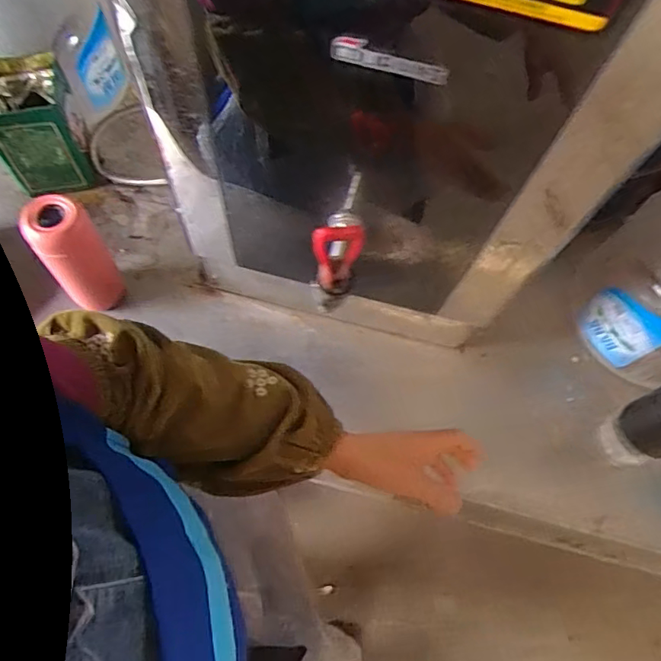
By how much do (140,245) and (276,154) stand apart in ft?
0.802

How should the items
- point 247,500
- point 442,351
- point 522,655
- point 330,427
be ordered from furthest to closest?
point 522,655 > point 442,351 > point 247,500 > point 330,427

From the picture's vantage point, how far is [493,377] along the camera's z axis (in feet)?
2.516

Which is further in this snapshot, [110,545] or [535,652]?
[535,652]

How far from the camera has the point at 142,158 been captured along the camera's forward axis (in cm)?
80.5

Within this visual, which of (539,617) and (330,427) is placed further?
(539,617)

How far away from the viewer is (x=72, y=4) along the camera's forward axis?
2.193ft

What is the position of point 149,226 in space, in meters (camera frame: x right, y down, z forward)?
(-0.270, -0.156, 0.768)

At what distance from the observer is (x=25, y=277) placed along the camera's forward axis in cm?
77.6

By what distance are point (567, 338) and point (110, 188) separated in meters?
0.703

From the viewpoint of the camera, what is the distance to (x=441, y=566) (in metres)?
1.343

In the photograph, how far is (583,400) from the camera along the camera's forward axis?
2.473 ft

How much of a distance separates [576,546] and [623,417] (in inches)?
30.60

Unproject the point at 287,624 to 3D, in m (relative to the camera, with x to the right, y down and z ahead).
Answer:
(-0.054, 0.364, 0.662)

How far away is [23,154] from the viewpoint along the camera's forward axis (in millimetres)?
665

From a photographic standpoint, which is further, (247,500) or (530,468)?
(530,468)

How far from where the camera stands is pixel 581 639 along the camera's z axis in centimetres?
131.0

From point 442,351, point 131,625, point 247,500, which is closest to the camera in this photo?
point 131,625

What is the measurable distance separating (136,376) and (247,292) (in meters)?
0.355

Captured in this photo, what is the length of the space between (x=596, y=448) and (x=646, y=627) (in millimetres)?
909

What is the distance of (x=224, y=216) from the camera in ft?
2.609

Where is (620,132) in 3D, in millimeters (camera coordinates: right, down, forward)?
(197, -135, 354)

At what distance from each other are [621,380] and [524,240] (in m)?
0.395
